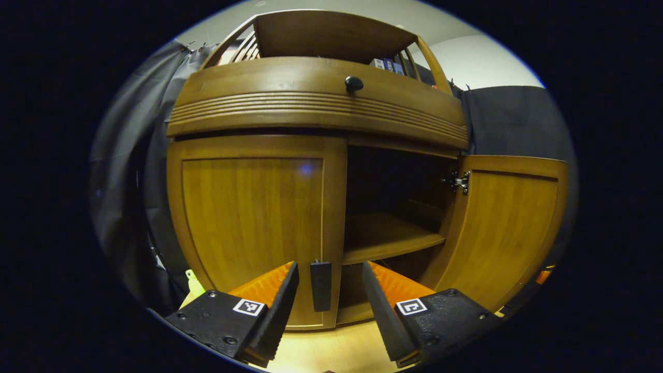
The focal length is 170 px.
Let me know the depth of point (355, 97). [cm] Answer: 18.5cm
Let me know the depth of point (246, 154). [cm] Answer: 18.1cm
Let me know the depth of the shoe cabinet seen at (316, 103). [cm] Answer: 17.7cm
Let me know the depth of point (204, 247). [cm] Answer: 18.6cm
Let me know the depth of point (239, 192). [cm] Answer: 19.0cm
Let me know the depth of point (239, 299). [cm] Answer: 6.6cm
